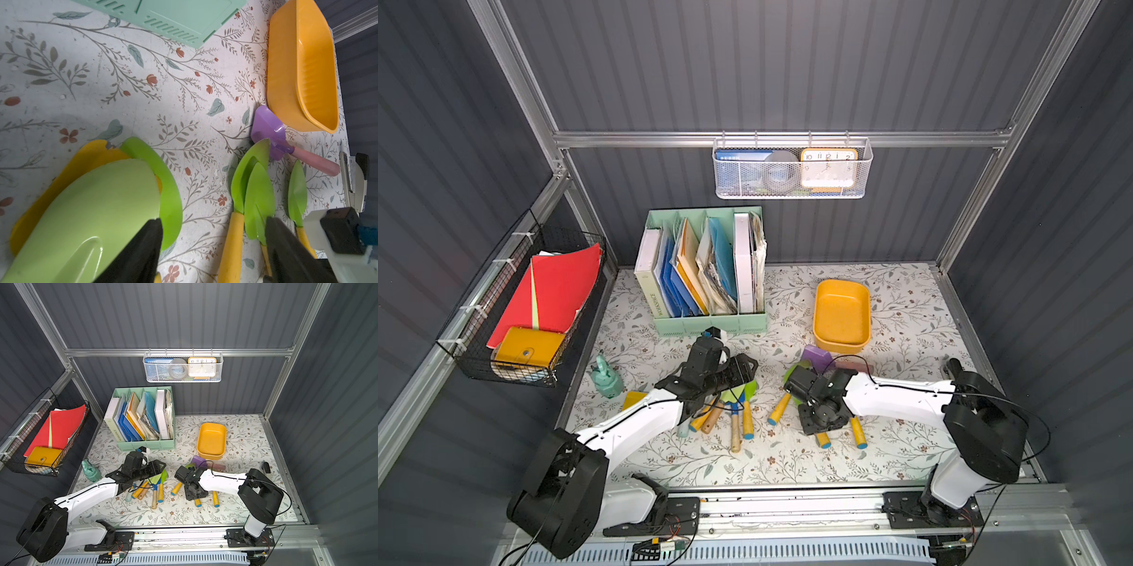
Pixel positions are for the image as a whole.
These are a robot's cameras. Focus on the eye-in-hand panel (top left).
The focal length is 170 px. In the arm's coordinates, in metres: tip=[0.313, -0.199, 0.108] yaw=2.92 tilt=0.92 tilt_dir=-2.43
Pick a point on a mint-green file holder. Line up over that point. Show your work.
Mint-green file holder: pixel (168, 0)
Where the gripper would land: (157, 205)
Offset right in the picture ≈ -0.017 m (measured in the arm's xy plane; from this camera angle, the point appears right of the landing spot)
Offset up in the picture ≈ 0.166 m
Picture right, in the arm's axes = (cos(yaw), sin(yaw)) = (cos(2.92), sin(2.92)) = (-0.976, 0.220)
Picture up, in the arm's axes = (-sin(yaw), cos(yaw)) = (-0.220, -0.976)
Move = offset right * picture right + offset up * picture up = -0.017 * (-0.976, 0.220) + 0.166 * (-0.220, -0.976) = (-0.020, -0.166) m
Goal = tip + move = (0.313, -0.199) + (-0.020, -0.166) = (0.293, -0.365) m
Length of the move = sqrt((-0.020)^2 + (-0.166)^2) = 0.167 m
Lined up to begin with (within 0.02 m)? 0.167 >= 0.02, so no
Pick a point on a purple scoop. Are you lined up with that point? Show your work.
Purple scoop: pixel (269, 128)
Where the gripper would land: (157, 205)
Offset right in the picture ≈ 0.185 m
Offset up in the picture ≈ 0.094 m
Picture right, in the arm's axes = (cos(yaw), sin(yaw)) = (cos(2.92), sin(2.92)) = (-0.976, 0.220)
Picture up, in the arm's axes = (-sin(yaw), cos(yaw)) = (-0.220, -0.976)
Move = offset right * picture right + offset up * picture up = 0.185 * (-0.976, 0.220) + 0.094 * (-0.220, -0.976) = (-0.201, -0.051) m
Goal = tip + move = (0.313, -0.199) + (-0.201, -0.051) = (0.112, -0.250) m
Length of the move = sqrt((-0.201)^2 + (-0.051)^2) = 0.207 m
Lined up (within 0.02 m)? 0.207 >= 0.02, so no
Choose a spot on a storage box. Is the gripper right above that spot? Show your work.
Storage box: pixel (308, 64)
Where the gripper would land: (157, 205)
Offset right in the picture ≈ 0.344 m
Offset up in the picture ≈ 0.261 m
Picture right, in the arm's axes = (cos(yaw), sin(yaw)) = (cos(2.92), sin(2.92)) = (-0.976, 0.220)
Picture up, in the arm's axes = (-sin(yaw), cos(yaw)) = (-0.220, -0.976)
Move = offset right * picture right + offset up * picture up = 0.344 * (-0.976, 0.220) + 0.261 * (-0.220, -0.976) = (-0.393, -0.179) m
Goal = tip + move = (0.313, -0.199) + (-0.393, -0.179) = (-0.080, -0.378) m
Length of the move = sqrt((-0.393)^2 + (-0.179)^2) = 0.432 m
Lined up (within 0.02 m)? 0.432 >= 0.02, so no
